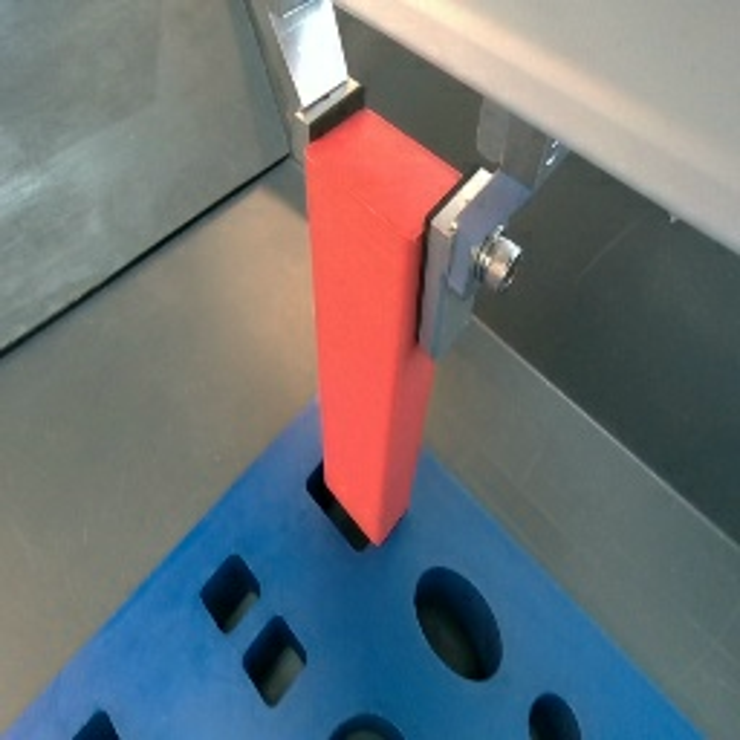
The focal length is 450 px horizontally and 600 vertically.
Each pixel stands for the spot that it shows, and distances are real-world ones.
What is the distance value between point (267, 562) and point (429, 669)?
0.085 m

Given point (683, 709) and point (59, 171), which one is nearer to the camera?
point (683, 709)

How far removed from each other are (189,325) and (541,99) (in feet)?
1.078

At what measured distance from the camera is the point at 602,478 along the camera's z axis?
30.5cm

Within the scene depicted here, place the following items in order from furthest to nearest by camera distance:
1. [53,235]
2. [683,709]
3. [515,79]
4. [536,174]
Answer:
1. [53,235]
2. [683,709]
3. [536,174]
4. [515,79]

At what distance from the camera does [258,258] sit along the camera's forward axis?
39.5 cm

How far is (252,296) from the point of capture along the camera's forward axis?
14.72 inches

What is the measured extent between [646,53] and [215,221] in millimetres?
401

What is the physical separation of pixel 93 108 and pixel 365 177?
0.362m

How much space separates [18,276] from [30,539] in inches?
6.32

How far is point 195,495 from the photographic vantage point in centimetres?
29.2

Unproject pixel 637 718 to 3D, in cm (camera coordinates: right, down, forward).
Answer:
(12.1, 11.5, 19.5)

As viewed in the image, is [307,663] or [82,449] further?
[82,449]

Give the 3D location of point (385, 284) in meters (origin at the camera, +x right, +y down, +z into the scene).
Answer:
(0.006, -0.017, 0.121)

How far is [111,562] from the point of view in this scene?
0.271 metres

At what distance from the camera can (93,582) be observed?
0.870 ft

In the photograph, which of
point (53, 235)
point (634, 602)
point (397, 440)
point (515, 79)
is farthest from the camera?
point (53, 235)

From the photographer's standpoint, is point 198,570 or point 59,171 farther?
point 59,171

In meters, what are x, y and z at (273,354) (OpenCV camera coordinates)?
(-0.068, -0.009, 0.347)

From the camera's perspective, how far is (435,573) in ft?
0.749

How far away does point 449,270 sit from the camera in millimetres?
110

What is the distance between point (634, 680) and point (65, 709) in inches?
9.90

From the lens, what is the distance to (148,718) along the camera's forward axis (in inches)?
7.53
